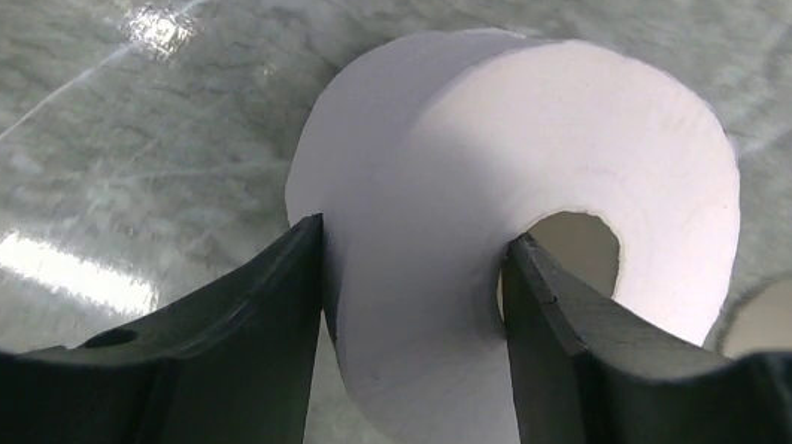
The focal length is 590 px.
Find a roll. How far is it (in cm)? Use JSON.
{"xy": [448, 142], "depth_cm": 12.0}
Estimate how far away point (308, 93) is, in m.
0.243
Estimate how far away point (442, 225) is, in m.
0.124
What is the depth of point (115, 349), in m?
0.068
